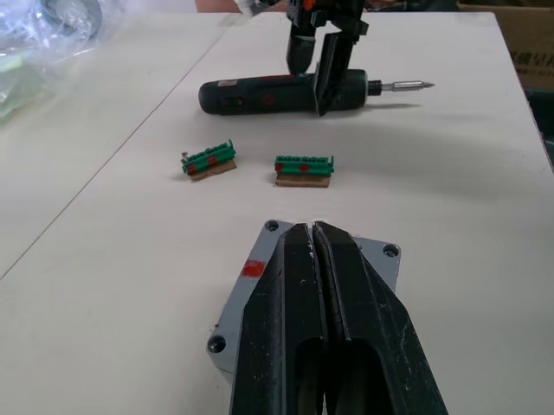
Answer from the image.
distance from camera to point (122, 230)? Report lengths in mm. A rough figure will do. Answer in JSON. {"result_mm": 276}
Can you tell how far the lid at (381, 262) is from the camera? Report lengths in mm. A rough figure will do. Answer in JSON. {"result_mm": 167}
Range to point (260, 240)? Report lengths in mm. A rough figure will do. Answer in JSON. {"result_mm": 187}
